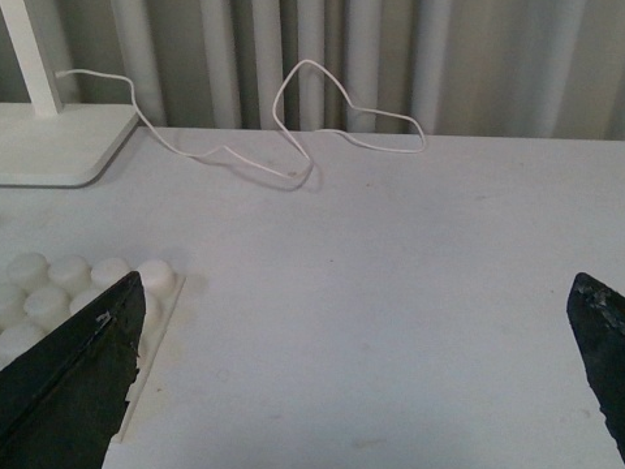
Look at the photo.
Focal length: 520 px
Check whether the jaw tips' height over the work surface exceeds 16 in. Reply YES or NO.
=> NO
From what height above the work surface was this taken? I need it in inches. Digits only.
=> 10.8
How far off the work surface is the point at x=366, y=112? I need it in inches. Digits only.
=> 0.8
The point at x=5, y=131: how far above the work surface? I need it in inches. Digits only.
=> 0.7
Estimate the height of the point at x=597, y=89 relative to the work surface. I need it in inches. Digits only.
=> 1.5
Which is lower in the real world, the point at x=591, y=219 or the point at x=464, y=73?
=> point at x=591, y=219
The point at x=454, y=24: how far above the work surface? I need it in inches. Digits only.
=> 4.6
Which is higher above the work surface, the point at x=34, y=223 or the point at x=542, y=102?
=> point at x=542, y=102
